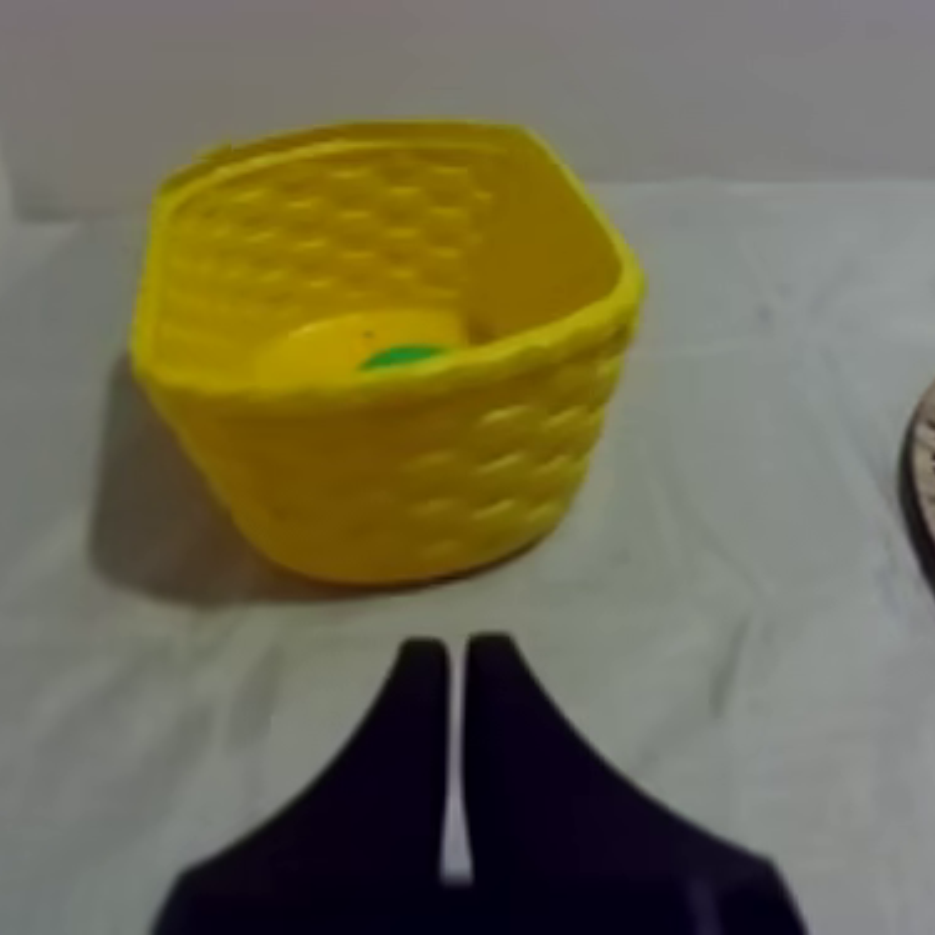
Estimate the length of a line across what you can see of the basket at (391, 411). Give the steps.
Real size: about 17.7 cm
Opposite edges: (130, 353), (625, 353)
Apparent size = 625 - 130 = 495 px
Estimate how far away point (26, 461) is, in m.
0.47
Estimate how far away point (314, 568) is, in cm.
37.8
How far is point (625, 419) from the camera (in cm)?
46.2
